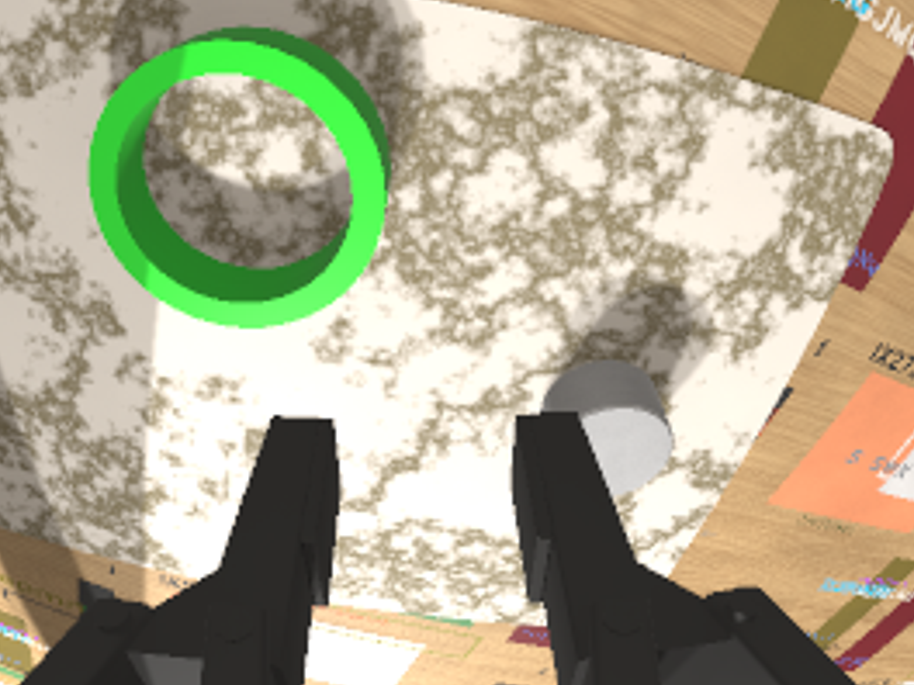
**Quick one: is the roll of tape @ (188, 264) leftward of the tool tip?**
yes

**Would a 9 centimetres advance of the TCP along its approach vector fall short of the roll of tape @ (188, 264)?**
yes

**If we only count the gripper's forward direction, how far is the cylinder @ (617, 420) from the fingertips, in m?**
0.105 metres

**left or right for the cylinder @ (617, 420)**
right

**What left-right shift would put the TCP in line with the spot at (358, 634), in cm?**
left by 4.0 centimetres

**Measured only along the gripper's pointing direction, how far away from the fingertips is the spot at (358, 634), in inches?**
5.7 inches

